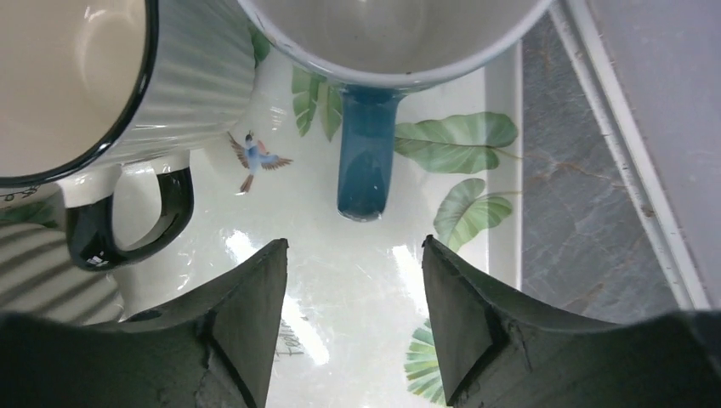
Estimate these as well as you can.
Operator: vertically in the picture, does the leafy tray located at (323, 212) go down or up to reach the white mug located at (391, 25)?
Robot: up
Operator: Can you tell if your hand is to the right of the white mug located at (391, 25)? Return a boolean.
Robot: false
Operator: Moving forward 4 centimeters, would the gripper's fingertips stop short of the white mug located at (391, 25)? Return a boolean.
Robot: true
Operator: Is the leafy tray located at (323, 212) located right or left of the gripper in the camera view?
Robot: left
